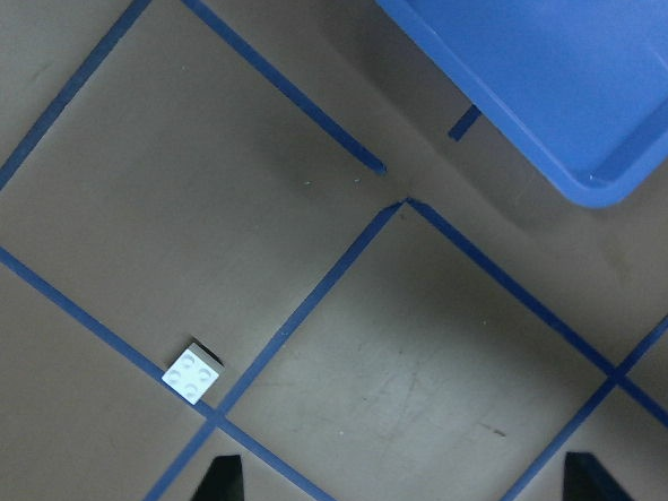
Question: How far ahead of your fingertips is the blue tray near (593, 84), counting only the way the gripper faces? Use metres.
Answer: about 0.267 m

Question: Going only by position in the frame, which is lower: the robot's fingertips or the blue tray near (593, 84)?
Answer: the robot's fingertips

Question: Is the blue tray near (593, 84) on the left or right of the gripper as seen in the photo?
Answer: right

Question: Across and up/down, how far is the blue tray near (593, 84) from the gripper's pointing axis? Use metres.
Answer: right: 0.167 m, up: 0.178 m

